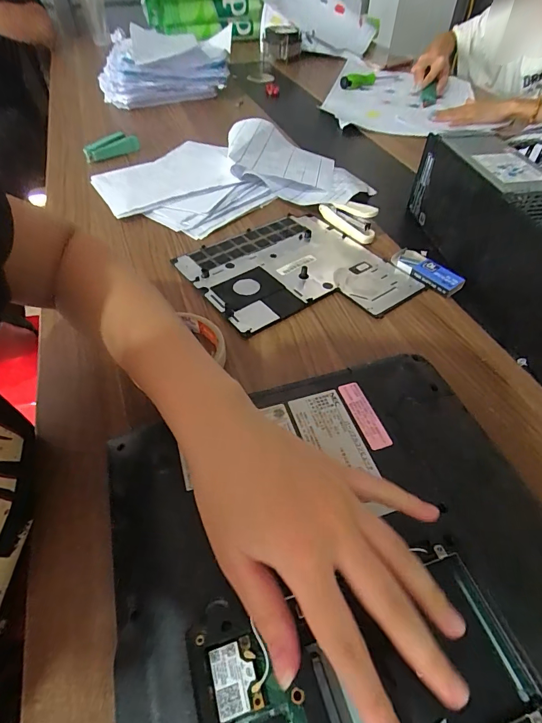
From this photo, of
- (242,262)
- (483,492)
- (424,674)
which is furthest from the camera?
(242,262)

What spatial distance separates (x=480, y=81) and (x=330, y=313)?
102.3 centimetres

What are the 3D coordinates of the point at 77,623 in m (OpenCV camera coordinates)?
(-0.114, 0.155, 0.222)

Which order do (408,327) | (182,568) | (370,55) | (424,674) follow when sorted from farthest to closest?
1. (370,55)
2. (408,327)
3. (182,568)
4. (424,674)

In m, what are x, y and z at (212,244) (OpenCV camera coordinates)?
(-0.075, -0.150, 0.479)

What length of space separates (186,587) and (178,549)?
0.021m

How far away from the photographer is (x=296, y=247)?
0.474 meters

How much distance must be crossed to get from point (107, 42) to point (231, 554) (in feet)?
5.508

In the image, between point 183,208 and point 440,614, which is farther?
point 183,208

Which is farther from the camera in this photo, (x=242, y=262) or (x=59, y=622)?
(x=242, y=262)

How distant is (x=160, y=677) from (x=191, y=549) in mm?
58

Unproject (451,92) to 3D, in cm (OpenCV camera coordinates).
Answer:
(40.2, -60.0, 83.7)

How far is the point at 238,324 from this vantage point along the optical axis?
1.249ft

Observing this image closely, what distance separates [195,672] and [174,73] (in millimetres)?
1062

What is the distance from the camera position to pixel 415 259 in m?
0.449

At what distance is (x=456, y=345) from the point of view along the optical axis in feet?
1.218

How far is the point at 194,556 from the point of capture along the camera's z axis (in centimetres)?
21.7

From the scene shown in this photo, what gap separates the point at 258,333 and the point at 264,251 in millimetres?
140

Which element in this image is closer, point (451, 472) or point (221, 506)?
point (221, 506)

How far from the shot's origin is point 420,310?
40.4 cm

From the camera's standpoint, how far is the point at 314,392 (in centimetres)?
28.8

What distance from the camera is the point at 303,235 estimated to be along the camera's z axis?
1.608 ft

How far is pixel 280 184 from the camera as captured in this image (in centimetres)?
53.7
